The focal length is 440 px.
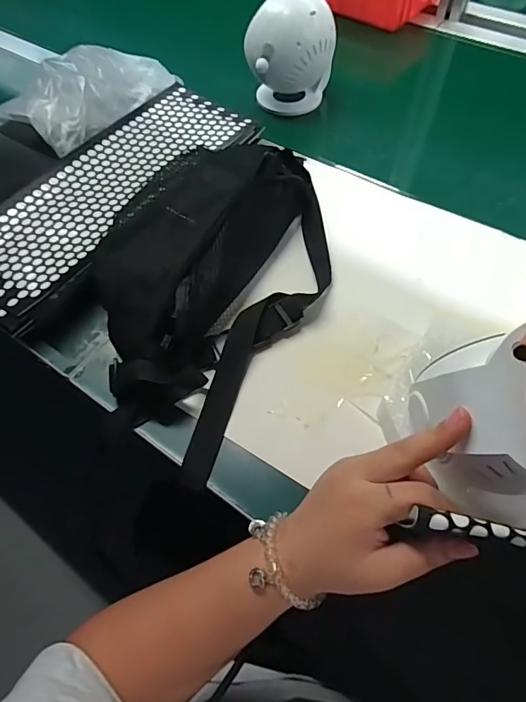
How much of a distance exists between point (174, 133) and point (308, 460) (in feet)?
1.375

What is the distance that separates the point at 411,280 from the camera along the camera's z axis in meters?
0.440

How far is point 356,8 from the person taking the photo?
70.5 centimetres

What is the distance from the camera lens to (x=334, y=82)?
32.93 inches

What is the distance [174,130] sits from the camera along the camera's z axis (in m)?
0.529

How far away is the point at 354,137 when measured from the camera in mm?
910

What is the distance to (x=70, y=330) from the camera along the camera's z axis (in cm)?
41.2

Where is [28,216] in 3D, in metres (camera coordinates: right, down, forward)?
(-0.245, -0.142, 0.456)

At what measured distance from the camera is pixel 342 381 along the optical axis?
386mm

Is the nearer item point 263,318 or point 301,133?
point 263,318

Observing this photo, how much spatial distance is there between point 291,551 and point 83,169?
450mm

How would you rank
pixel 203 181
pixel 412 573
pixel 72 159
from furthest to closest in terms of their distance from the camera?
pixel 72 159 > pixel 203 181 > pixel 412 573

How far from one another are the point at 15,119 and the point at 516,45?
79.7cm

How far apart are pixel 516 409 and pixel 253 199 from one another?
301 mm

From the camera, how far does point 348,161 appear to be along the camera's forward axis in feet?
3.072

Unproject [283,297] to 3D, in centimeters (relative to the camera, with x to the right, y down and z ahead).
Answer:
(2.0, -5.3, 42.0)

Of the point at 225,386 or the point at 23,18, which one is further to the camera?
the point at 23,18

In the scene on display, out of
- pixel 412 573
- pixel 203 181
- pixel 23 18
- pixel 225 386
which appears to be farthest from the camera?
pixel 23 18

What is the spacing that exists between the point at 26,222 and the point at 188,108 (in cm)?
24.9

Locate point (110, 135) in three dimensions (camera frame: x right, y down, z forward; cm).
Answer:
(-17.9, -25.6, 51.2)

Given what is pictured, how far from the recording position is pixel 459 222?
1.659 ft

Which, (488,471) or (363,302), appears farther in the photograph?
(363,302)

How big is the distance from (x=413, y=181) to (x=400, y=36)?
0.275 metres
